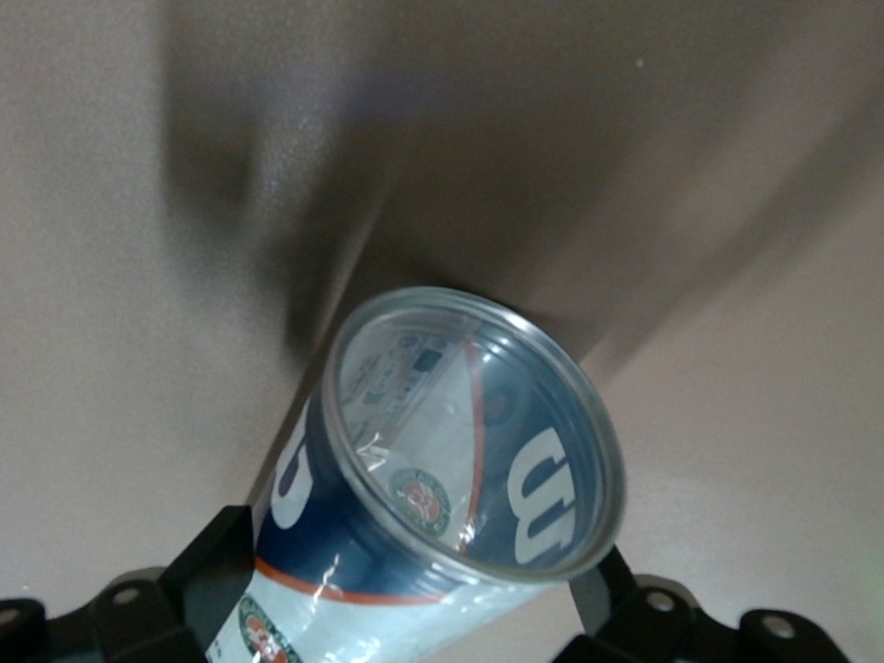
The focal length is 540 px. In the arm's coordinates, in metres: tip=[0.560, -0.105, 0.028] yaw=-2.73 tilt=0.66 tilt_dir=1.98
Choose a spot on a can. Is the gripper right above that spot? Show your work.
Can: at (449, 484)
Where the gripper would land: (416, 438)
Gap right in the picture: about 0.012 m
Gap up in the picture: about 0.019 m (measured in the arm's xy plane; from this camera angle, the point appears below the landing spot)
Picture right, in the arm's axes = (cos(yaw), sin(yaw)) = (cos(-2.73), sin(-2.73)) = (-0.916, -0.400)
Picture up, in the arm's axes = (-sin(yaw), cos(yaw)) = (0.400, -0.916)
Move = gap right * picture right + gap up * picture up = 0.012 * (-0.916, -0.400) + 0.019 * (0.400, -0.916) = (-0.003, -0.022) m
Goal = tip + move = (0.560, -0.105) + (-0.003, -0.022) = (0.557, -0.127) m
Distance to move = sqrt((-0.003)^2 + (-0.022)^2) = 0.022 m
Lined up (within 0.02 m)? 0.022 >= 0.02, so no
